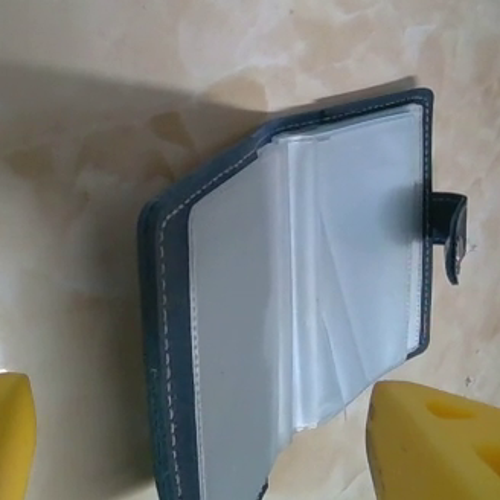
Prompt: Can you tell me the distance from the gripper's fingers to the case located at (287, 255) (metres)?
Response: 0.082 meters

